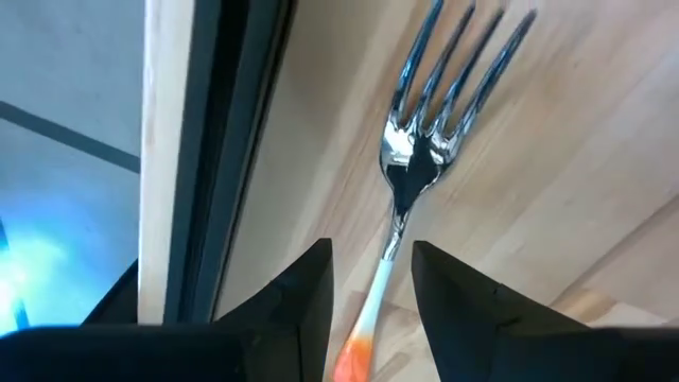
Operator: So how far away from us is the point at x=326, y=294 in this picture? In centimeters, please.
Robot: Roughly 8.6 cm.
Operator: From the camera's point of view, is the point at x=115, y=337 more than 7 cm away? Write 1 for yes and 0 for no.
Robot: 0
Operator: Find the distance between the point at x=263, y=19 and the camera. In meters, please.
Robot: Roughly 0.088 m.
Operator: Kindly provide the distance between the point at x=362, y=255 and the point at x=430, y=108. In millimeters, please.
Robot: Roughly 68 mm.
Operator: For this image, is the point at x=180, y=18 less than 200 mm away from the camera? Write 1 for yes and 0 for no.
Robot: 1
